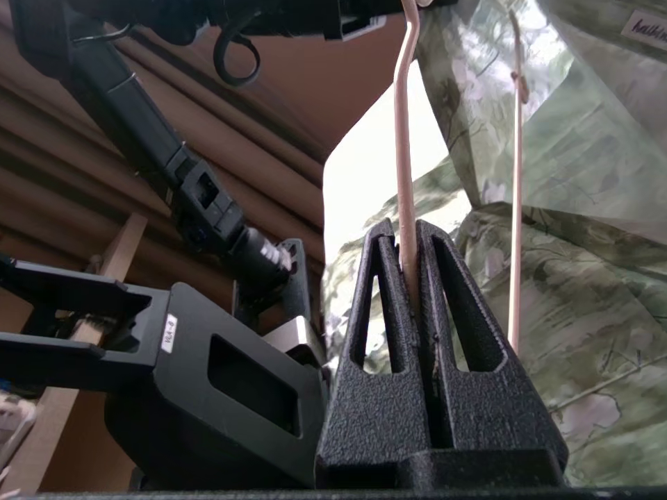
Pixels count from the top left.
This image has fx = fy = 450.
Between the surface at (153, 431) and the surface at (83, 189), how far is it, in cm? A rough figure will do. Spell it out.
=> one hundred thirty-two centimetres
The surface at (162, 420) is how far from the surface at (261, 182), in cm? A rough figure will do. Spell it out.
=> one hundred twenty centimetres
Give the depth of the surface at (285, 333) relative to the camera. [cm] A rough figure will do. Spell it out.
=> sixty-five centimetres
Given the surface at (261, 182) and the surface at (153, 431), return the one closer to the camera.
=> the surface at (153, 431)
